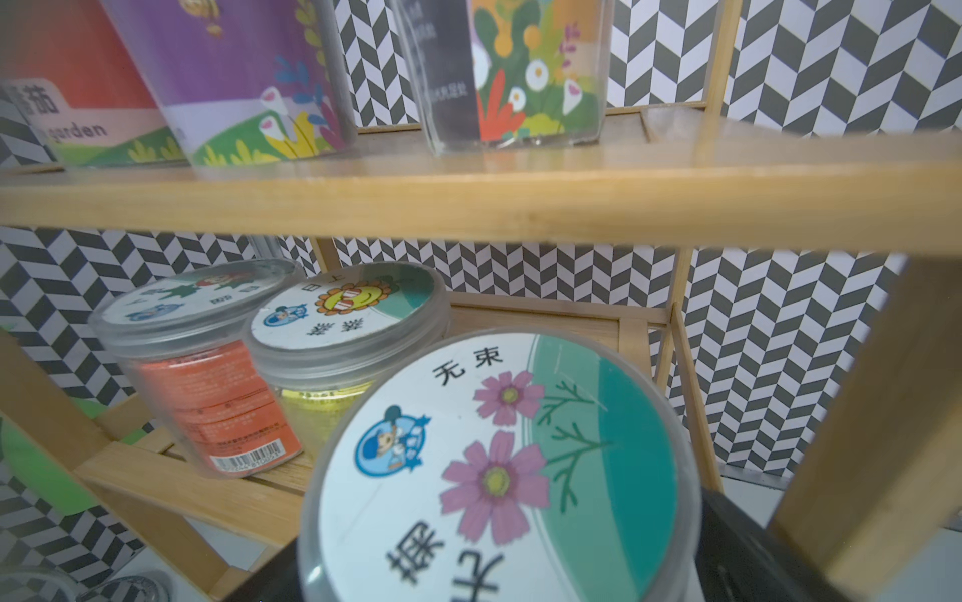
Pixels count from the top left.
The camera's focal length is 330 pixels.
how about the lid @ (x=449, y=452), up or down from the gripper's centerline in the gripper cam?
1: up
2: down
1
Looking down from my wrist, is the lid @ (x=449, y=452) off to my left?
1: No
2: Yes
2
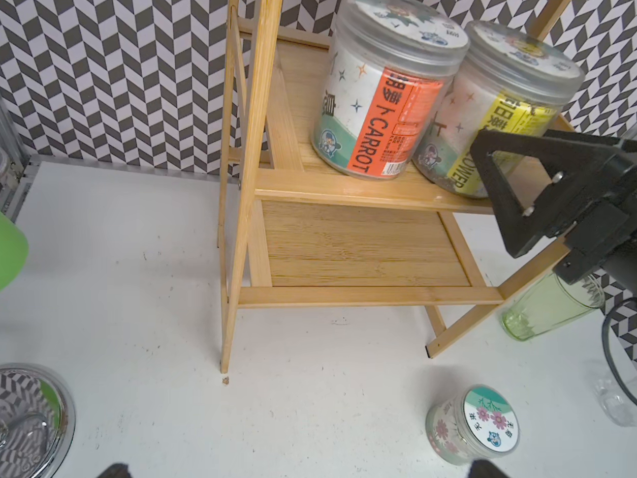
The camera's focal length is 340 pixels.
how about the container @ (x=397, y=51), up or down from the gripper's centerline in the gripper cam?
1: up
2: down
1
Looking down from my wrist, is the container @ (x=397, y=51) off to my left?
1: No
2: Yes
1
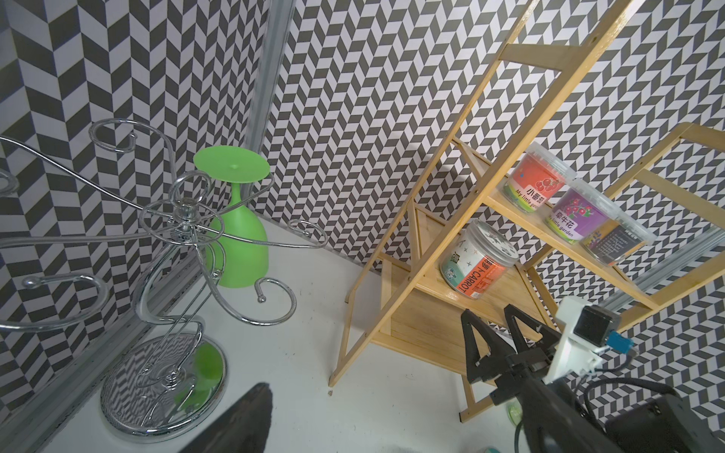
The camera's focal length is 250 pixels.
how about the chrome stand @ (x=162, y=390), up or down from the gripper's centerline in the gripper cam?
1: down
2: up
1
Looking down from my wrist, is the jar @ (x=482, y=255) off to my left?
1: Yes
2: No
2
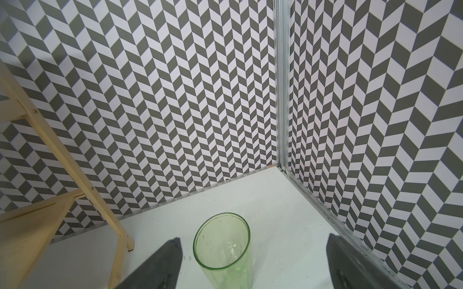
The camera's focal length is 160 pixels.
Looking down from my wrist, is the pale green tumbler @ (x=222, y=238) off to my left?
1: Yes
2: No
1
